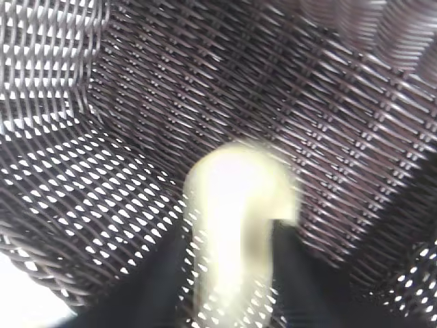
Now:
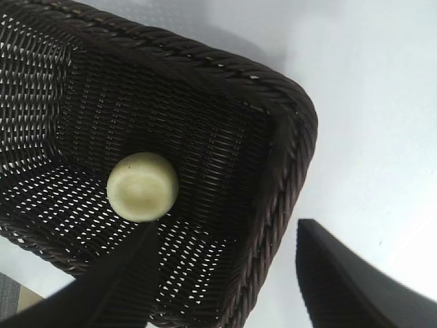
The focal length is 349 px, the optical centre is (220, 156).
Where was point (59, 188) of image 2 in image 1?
[91, 170]
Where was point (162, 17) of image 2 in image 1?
out of view
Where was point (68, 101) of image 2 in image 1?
[116, 32]
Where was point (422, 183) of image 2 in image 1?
out of view
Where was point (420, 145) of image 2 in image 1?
out of view
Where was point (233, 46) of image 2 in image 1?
out of view
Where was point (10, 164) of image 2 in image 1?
[16, 121]
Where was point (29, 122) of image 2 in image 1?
[52, 57]
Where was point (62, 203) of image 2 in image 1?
[96, 200]
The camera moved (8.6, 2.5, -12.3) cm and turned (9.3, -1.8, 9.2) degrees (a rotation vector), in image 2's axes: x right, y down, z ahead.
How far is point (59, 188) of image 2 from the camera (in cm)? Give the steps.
Match in image 1: (91, 170)
Lens distortion: small
With the camera's turn undone = (91, 170) rotated by (-9.3, 1.8, -9.2) degrees = (109, 247)
Parallax in y = 247 − 188 = 59 px
Pixels from centre = 247 − 156 = 91 px
Depth = (focal length × move down − pixels from centre × move ahead) ÷ parallax = (349 × 2.5 − 91 × (-12.3)) ÷ 59 = (872.5 − (-1119.3)) ÷ 59 = 1991.8 ÷ 59 = 33.8 cm
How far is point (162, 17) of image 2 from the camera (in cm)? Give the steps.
Match in image 1: out of view, so can't triangulate
Depth by eye ≈ 31.5 cm
